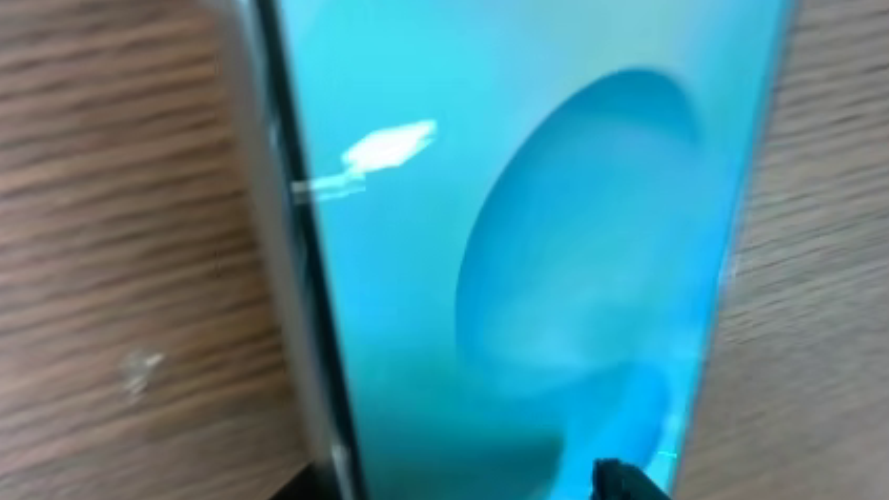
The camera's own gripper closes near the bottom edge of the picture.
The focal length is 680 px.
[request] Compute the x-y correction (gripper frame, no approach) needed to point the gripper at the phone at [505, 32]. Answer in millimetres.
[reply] right 3, up 61
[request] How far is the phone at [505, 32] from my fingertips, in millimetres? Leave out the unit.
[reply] 62
